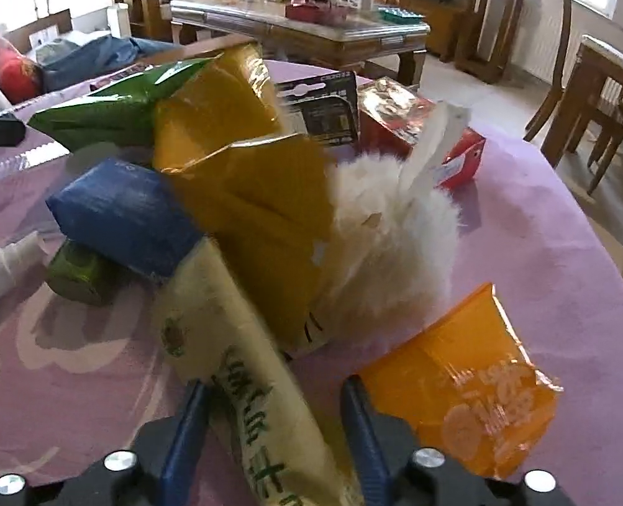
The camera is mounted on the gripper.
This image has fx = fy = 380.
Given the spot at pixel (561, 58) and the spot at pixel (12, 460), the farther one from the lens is the spot at pixel (561, 58).
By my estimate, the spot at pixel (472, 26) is two hundred thirty-four centimetres from the camera.
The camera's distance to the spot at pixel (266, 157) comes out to ten centimetres.
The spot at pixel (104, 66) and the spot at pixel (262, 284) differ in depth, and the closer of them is the spot at pixel (262, 284).
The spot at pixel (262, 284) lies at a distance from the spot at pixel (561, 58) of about two hundred seven centimetres.
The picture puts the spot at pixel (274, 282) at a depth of twelve centimetres.
